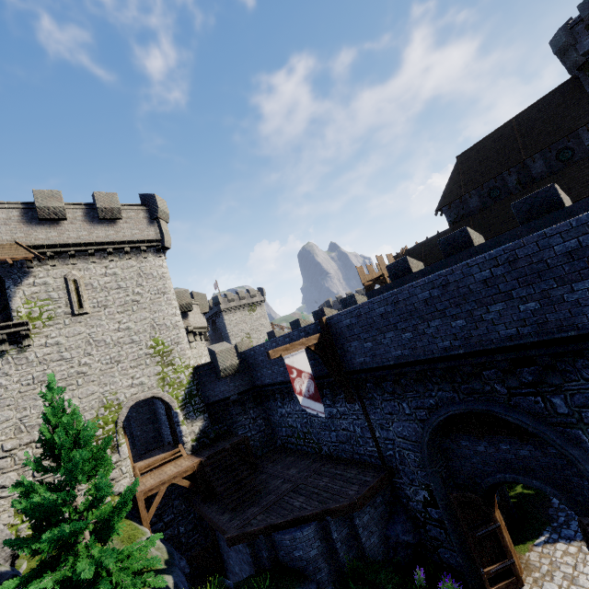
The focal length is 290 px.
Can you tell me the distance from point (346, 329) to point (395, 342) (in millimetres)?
2384

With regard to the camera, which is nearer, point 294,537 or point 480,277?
point 480,277

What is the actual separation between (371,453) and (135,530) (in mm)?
11179

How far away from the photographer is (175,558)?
1310 centimetres

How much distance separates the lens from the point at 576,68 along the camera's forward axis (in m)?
25.4

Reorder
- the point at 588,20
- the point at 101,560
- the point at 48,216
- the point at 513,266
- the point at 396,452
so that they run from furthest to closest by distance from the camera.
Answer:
the point at 588,20 → the point at 48,216 → the point at 396,452 → the point at 101,560 → the point at 513,266

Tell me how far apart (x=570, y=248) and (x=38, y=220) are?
24196mm

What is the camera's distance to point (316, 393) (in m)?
11.9

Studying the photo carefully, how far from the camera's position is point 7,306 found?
16250mm

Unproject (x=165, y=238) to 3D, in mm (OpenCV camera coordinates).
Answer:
(-9289, -4000, 21156)

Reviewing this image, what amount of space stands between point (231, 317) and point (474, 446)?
50.6 m

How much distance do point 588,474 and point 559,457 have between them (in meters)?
1.55

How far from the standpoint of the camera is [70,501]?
361 inches

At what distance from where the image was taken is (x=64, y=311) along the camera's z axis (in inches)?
671

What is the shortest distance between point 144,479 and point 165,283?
464 inches

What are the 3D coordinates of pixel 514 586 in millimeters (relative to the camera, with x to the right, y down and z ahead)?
(7549, 10007, 10086)

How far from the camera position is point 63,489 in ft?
30.0

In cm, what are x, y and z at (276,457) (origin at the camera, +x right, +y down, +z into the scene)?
(-111, 1012, 1825)

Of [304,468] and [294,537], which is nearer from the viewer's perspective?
[294,537]

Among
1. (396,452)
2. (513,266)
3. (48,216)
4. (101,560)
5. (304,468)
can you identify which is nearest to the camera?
(513,266)

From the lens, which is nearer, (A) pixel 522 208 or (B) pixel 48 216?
(A) pixel 522 208

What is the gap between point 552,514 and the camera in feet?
41.2

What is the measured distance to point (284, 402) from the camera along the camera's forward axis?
18688 mm
